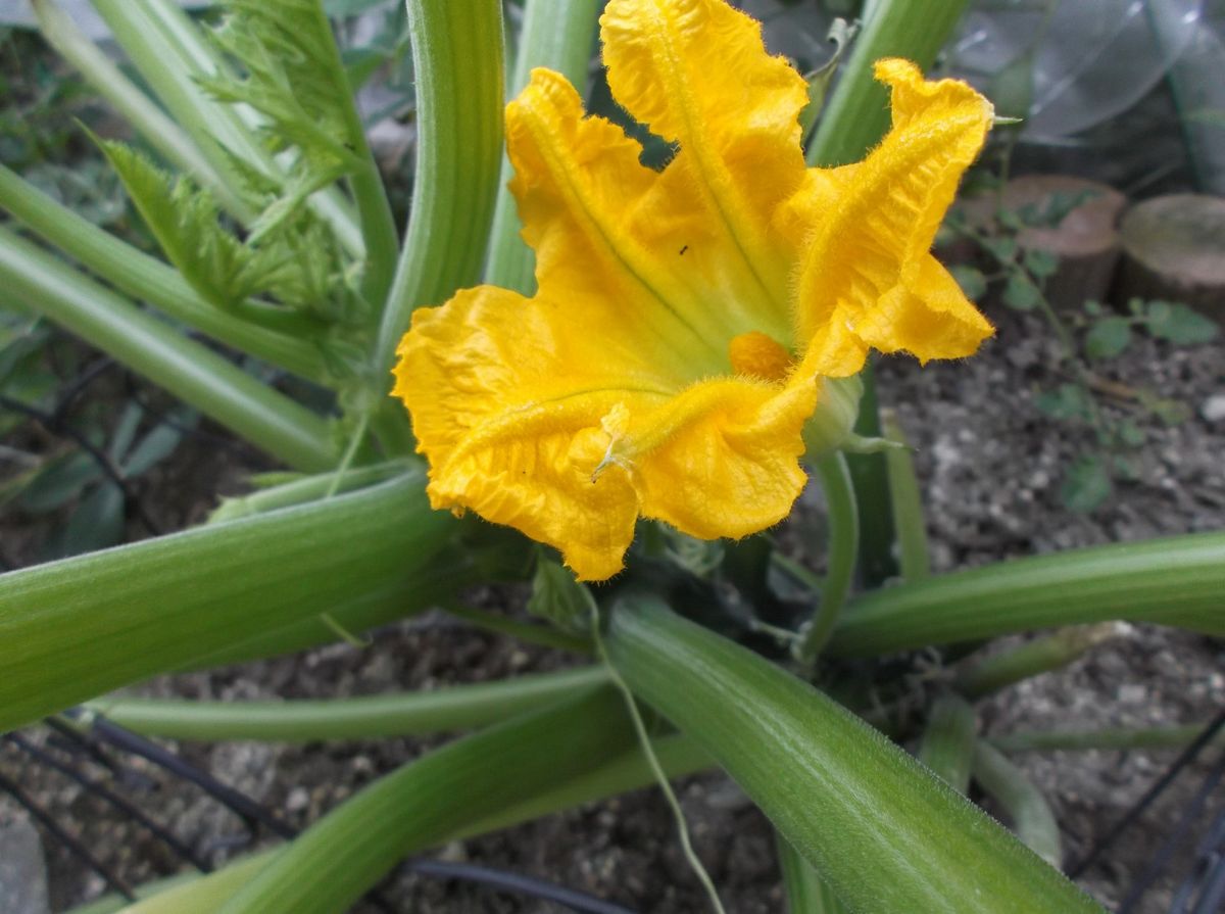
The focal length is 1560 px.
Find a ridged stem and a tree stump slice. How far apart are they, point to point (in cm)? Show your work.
Ridged stem: pixel (349, 711), depth ≈ 48.2 cm
Tree stump slice: pixel (1060, 240), depth ≈ 65.0 cm
Gap in the image plane ≈ 31.7 cm
Depth gap = 65.0 - 48.2 = 16.8 cm
Distance = sqrt(gap in the image plane^2 + depth gap^2) = sqrt(31.7^2 + 16.8^2) = 35.9 cm
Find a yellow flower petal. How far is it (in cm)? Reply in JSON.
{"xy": [890, 234], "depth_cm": 32.3}
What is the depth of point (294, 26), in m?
0.381
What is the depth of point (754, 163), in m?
0.355
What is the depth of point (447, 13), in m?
0.350
